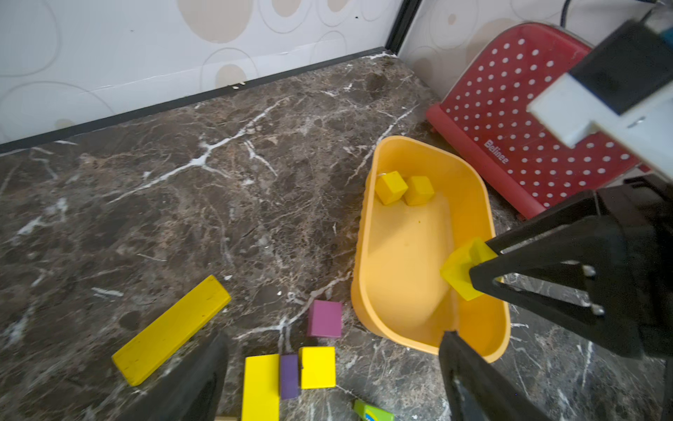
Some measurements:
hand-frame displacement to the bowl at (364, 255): Right 2.9 centimetres, down 5.3 centimetres, forward 12.4 centimetres.
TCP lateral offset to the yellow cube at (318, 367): Left 1.4 centimetres.
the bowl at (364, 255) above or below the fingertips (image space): Above.
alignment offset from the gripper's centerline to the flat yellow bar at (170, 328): Left 14.4 centimetres, down 9.3 centimetres.
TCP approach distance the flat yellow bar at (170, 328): 7.9 centimetres.
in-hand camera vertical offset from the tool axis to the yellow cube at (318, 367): Down 12.4 centimetres.
